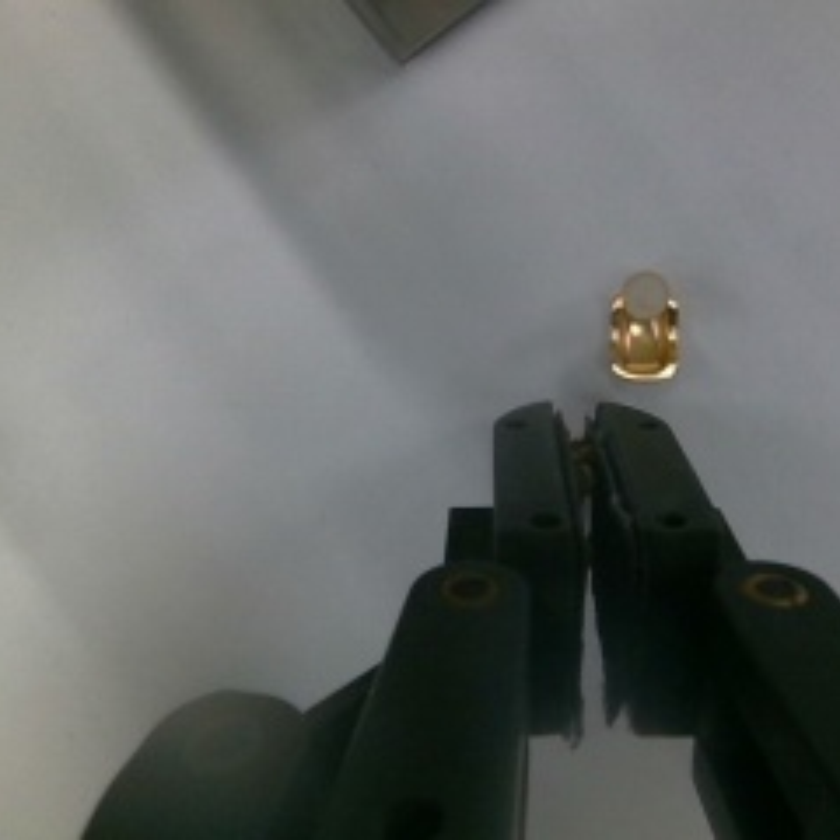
longest side of the small gold metal clip ... 15 mm.
